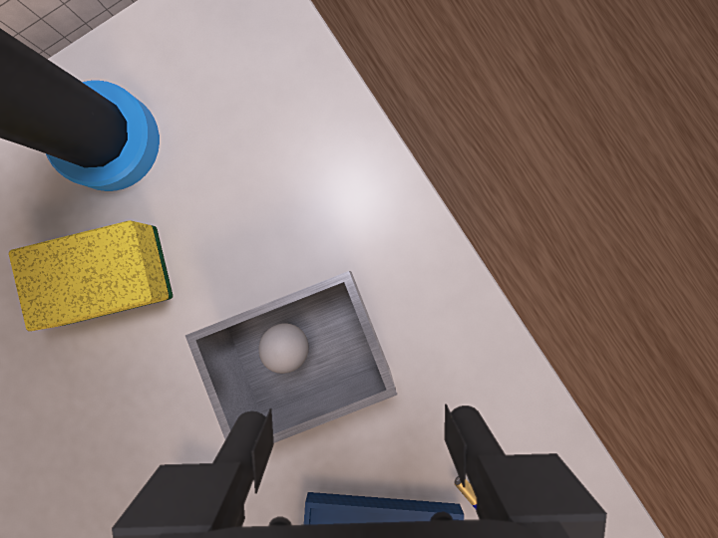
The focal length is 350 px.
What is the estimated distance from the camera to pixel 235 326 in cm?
30.4

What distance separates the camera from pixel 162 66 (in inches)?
12.21

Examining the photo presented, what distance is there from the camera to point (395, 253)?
0.31 m

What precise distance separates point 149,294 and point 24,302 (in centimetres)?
9.8

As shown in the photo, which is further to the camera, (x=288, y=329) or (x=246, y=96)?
(x=246, y=96)

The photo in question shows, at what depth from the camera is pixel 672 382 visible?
95.4 centimetres

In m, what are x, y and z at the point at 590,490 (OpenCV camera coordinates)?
(0.201, 0.193, 0.303)

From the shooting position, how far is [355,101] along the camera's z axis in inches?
12.14

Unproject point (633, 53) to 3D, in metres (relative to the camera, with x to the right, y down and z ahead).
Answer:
(0.761, -0.598, 0.965)

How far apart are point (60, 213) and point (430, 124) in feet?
2.88

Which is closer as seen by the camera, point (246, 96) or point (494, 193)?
point (246, 96)

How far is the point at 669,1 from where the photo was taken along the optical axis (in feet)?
3.17

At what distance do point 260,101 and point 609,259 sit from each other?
3.350ft

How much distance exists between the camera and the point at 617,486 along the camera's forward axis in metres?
0.30

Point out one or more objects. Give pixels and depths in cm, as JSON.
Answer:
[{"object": "bin", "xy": [319, 381], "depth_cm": 30.3}, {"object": "ball", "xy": [283, 348], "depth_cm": 26.4}, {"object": "sponge", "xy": [90, 274], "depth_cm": 27.4}]

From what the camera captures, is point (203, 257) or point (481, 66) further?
point (481, 66)

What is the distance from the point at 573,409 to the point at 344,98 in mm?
340

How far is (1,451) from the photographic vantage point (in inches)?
12.10
